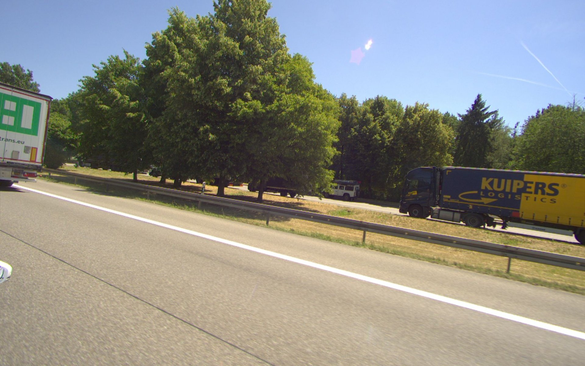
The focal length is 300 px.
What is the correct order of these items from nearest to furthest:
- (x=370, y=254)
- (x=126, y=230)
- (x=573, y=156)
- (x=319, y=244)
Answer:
(x=126, y=230) < (x=370, y=254) < (x=319, y=244) < (x=573, y=156)

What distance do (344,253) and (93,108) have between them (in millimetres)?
26554

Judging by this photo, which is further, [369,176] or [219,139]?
[369,176]

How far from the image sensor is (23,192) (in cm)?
1266

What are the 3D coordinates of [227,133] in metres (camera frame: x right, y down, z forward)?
(-4.07, -3.41, 18.38)

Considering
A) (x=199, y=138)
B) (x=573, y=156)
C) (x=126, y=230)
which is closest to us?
(x=126, y=230)

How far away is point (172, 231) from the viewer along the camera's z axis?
323 inches

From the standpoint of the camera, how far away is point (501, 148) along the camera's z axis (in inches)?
2263

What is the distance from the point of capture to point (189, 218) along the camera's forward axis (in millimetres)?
11132

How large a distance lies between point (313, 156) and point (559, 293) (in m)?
15.8

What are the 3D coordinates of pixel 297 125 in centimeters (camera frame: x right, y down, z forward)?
(26, -393, 1874)

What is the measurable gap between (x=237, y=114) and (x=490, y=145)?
6820 centimetres

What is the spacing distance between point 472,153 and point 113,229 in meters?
72.3

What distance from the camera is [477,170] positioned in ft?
202

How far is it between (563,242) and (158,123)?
85.7ft

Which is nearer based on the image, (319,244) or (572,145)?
(319,244)

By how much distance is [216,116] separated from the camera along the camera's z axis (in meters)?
20.0

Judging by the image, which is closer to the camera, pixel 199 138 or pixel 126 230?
pixel 126 230

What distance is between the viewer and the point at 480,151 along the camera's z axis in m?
63.5

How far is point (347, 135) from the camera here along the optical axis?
40.7m

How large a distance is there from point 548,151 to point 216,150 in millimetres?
40077

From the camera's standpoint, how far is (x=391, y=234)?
9500 mm

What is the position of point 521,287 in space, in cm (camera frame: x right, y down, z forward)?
(518, 210, 684)
